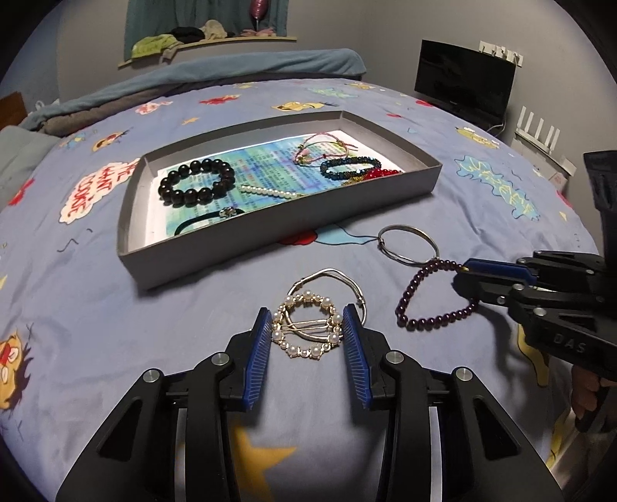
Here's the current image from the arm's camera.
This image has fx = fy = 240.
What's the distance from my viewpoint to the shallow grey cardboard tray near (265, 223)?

14.9 centimeters

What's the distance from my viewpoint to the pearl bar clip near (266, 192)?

20.9 centimeters

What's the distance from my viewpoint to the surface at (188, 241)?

12.9 centimeters

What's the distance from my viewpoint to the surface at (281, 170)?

24.2 centimeters

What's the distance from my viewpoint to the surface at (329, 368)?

10.9 centimeters

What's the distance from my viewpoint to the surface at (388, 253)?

16.2 centimeters

